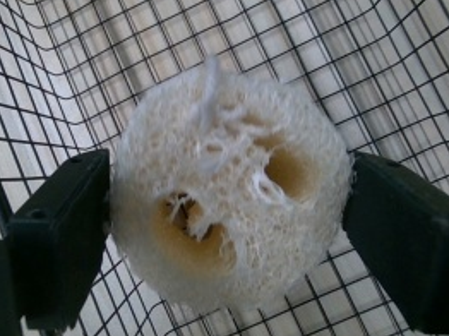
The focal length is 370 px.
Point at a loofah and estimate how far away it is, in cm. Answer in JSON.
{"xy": [230, 184], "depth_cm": 7.6}
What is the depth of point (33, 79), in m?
0.19
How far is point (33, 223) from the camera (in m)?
0.06
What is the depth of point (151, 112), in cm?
7.4
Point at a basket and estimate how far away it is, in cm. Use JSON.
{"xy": [396, 26], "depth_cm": 15.8}
